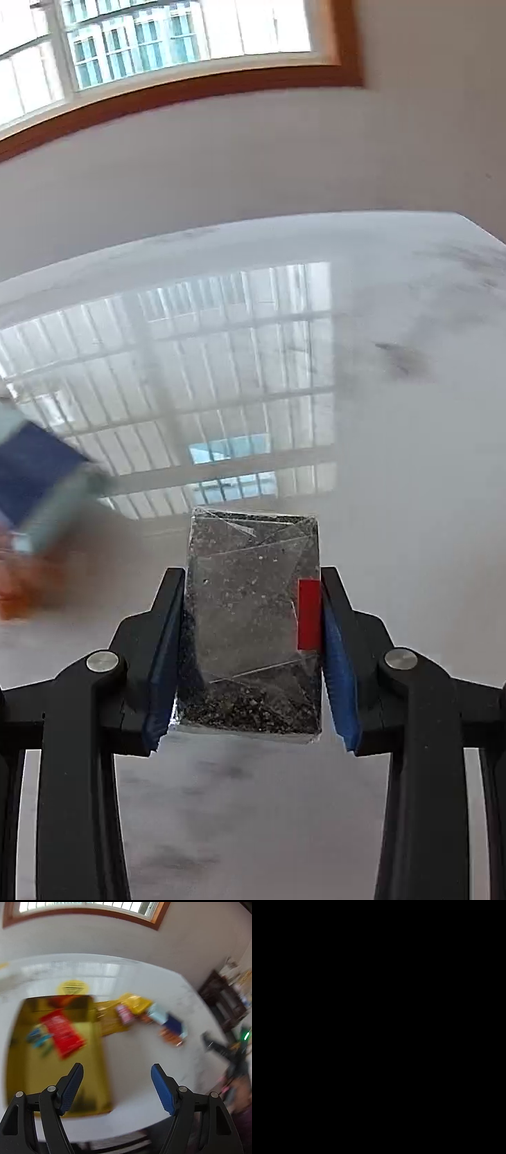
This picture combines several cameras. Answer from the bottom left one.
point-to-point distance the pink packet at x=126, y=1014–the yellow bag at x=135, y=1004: 2 inches
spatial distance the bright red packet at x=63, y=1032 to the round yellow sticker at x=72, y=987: 7 inches
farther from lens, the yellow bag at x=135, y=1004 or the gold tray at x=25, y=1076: the yellow bag
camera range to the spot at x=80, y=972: 15 inches
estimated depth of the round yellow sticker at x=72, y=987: 13 inches
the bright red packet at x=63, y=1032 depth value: 9 inches
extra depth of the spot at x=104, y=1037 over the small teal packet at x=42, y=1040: 3 inches
